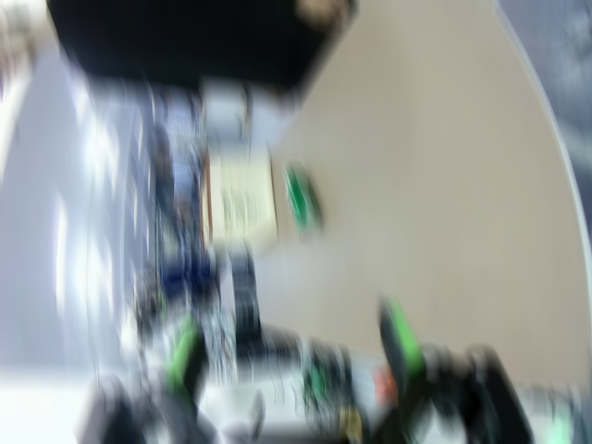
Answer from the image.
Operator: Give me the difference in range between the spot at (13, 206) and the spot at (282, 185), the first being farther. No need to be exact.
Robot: By about 122 centimetres.
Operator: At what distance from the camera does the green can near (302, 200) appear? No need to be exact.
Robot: Around 67 centimetres.
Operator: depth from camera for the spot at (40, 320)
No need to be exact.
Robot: Around 240 centimetres.
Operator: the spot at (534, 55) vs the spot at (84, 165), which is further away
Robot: I'd go with the spot at (84, 165).
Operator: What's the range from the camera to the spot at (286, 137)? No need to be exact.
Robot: About 92 centimetres from the camera.
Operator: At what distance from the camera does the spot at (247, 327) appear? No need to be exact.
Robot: About 312 centimetres from the camera.
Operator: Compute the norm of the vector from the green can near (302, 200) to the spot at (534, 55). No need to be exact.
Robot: They're about 130 centimetres apart.
